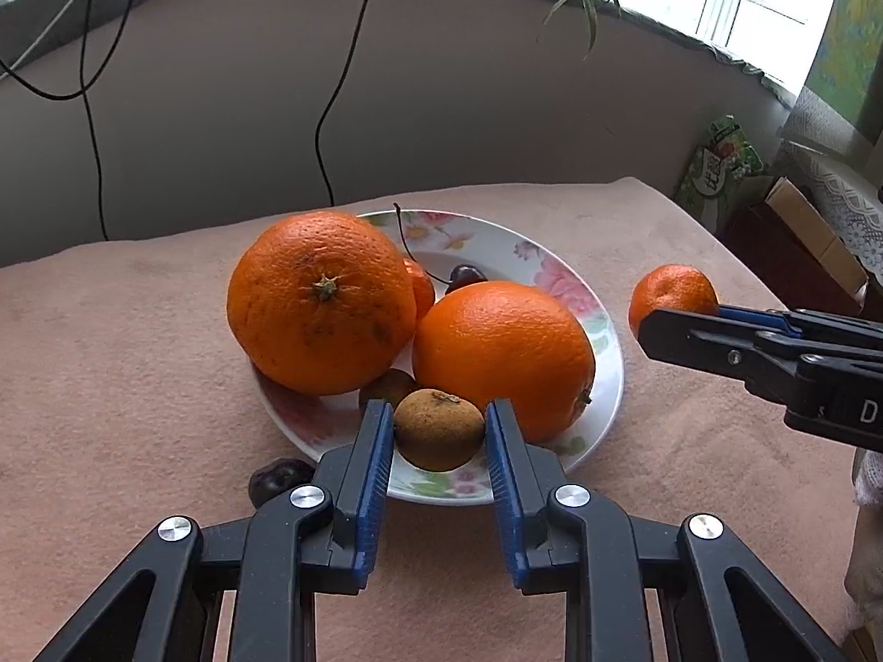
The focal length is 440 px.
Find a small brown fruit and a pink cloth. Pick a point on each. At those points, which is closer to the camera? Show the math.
Small brown fruit: at (438, 429), depth: about 11.7 cm
Pink cloth: at (85, 380), depth: about 17.1 cm
Depths: 11.7 < 17.1
Closer: small brown fruit
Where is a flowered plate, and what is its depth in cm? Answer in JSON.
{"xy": [442, 240], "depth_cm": 26.4}
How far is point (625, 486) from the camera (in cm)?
18.1
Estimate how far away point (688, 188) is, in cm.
75.0
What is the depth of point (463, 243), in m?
0.264
